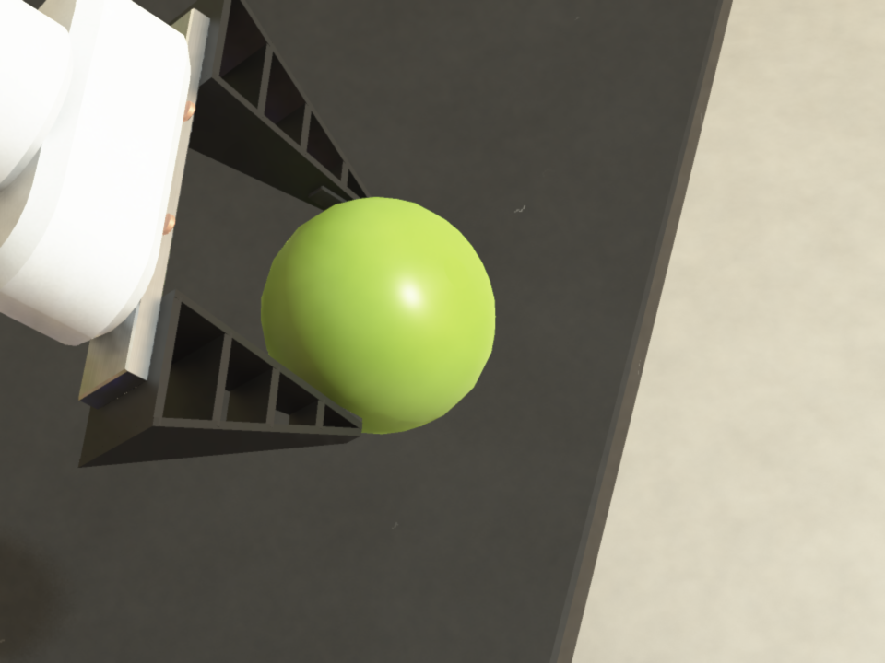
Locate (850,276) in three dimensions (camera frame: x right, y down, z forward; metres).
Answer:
(0.403, -0.054, 1.605)

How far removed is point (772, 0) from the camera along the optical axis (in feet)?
6.46

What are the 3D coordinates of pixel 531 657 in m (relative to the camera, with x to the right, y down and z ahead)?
(0.030, 0.110, 0.547)

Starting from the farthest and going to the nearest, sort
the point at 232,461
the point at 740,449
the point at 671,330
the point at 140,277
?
the point at 671,330
the point at 740,449
the point at 232,461
the point at 140,277

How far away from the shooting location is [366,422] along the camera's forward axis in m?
0.41

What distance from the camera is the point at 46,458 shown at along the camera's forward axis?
0.64 metres

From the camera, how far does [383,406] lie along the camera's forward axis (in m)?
0.40

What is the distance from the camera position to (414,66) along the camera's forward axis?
0.81 meters

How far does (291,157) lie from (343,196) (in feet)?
0.07

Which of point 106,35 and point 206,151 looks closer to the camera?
point 106,35

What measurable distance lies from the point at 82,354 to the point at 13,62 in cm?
35.2

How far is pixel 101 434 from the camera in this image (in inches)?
13.98

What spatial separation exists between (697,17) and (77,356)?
352mm

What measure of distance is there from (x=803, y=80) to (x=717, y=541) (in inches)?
26.69

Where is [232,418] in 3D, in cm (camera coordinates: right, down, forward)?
(-5.0, 2.1, 38.4)

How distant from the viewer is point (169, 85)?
37.7 centimetres

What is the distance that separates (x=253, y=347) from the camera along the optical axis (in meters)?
0.38

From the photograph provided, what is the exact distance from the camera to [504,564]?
22.67 inches

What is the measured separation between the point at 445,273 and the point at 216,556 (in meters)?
0.23

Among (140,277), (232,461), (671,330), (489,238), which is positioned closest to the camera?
(140,277)

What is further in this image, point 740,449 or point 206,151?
point 740,449

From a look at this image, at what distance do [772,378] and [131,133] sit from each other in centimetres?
121.9

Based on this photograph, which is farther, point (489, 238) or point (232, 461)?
point (489, 238)
